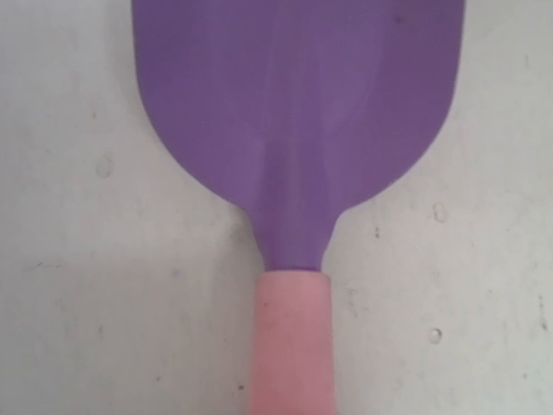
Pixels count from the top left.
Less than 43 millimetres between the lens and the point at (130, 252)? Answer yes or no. No.
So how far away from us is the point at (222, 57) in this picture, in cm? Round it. 10 centimetres.
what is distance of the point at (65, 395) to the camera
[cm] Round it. 9 centimetres.
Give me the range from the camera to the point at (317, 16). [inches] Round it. 4 inches.
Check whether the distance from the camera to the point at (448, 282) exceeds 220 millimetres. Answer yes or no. No.
